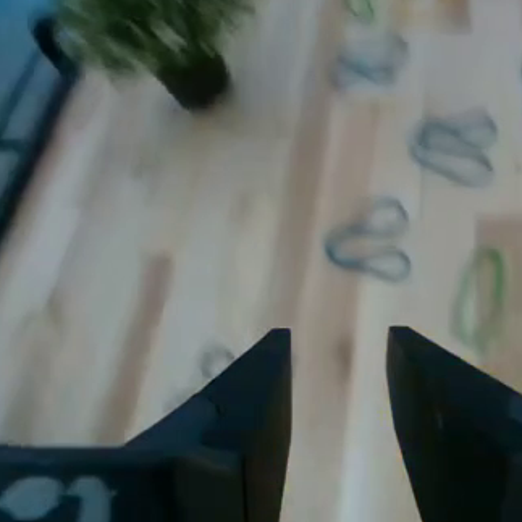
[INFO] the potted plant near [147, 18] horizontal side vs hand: Left.
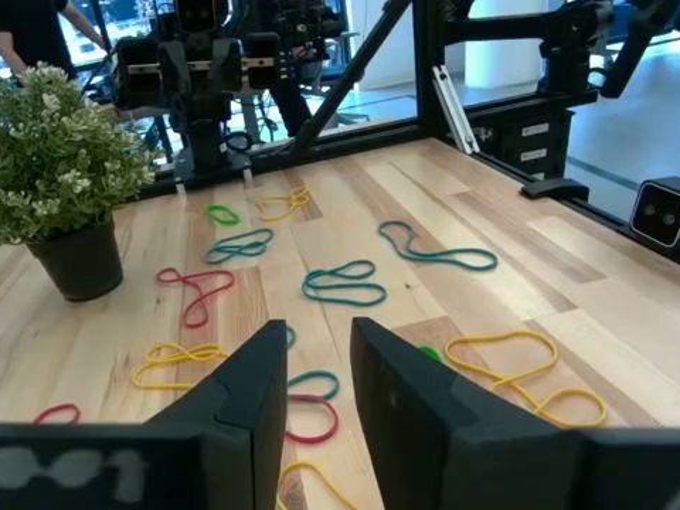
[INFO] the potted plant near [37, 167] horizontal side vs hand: Left.
